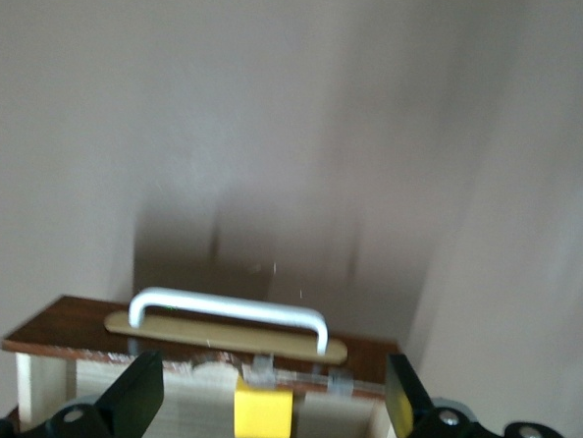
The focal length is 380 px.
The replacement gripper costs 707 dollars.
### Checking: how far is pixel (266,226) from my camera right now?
45.2 centimetres

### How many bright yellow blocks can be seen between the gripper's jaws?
One

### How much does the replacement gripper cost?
707 dollars

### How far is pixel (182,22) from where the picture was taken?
39.2 centimetres

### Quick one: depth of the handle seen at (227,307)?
31.1 centimetres

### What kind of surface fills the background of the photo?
A plain, pale greyish surface with soft shadows fills the background.

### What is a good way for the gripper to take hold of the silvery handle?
Close the jaws around its long bar.

